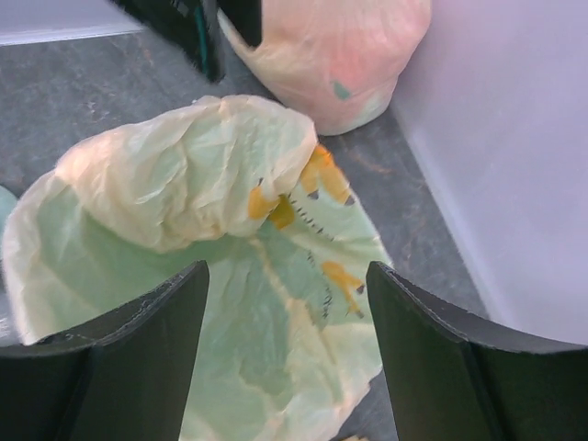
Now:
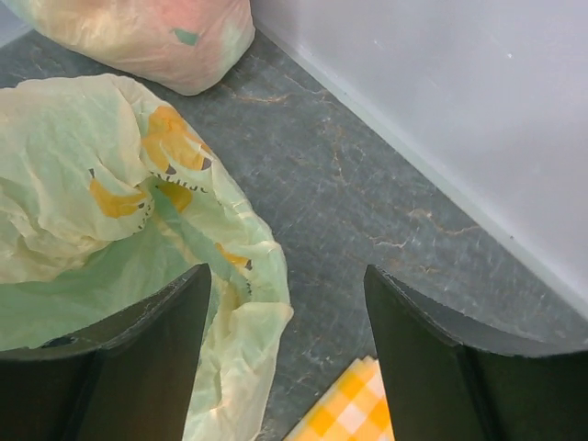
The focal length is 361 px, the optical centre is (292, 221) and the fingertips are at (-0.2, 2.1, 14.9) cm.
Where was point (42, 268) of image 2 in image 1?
[166, 241]
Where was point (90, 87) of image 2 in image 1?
[293, 114]
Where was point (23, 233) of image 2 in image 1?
[174, 207]
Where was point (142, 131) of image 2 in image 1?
[308, 158]
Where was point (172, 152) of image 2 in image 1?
[325, 182]
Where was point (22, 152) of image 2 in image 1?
[229, 146]
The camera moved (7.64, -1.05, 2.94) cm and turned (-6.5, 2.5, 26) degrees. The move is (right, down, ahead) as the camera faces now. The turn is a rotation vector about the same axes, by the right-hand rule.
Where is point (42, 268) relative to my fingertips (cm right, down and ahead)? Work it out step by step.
In image 1: (166, 241)
Lens distortion: small
Corrected for the turn = (166, 241) rotated by (6.5, -2.5, -26) degrees = (162, 259)
Shift in x = 162 - 42 = 120 px
Pixels from centre = 162 - 292 = -130 px
Depth = (focal length × move right - pixels from centre × move ahead) / shift = (361 × 7.64 - (-130) × 2.94) / 120 = (2758.04 - (-382.2)) / 120 = 3140.24 / 120 = 26.2 cm
Right of the camera ≈ -18.4 cm
Down from the camera ≈ 3.5 cm
Offset = (right, down, depth) - fingertips = (-18.4, 3.5, 26.2) - (-0.2, 2.1, 14.9) = (-18.2, 1.4, 11.3) cm
Would the fingertips close on that exact spot? no
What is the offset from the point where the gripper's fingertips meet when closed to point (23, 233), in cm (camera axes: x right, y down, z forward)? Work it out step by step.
In image 1: (174, 207)
Lens distortion: small
Corrected for the turn = (174, 207) rotated by (6.5, -2.5, -26) degrees = (153, 224)
Shift in x = 153 - 23 = 130 px
Pixels from centre = 153 - 292 = -139 px
Depth = (focal length × move right - pixels from centre × move ahead) / shift = (361 × 7.64 - (-139) × 2.94) / 130 = (2758.04 - (-408.66)) / 130 = 3166.7 / 130 = 24.4 cm
Right of the camera ≈ -18.5 cm
Down from the camera ≈ 0.8 cm
Offset = (right, down, depth) - fingertips = (-18.5, 0.8, 24.4) - (-0.2, 2.1, 14.9) = (-18.3, -1.3, 9.5) cm
Would the fingertips close on that exact spot? no
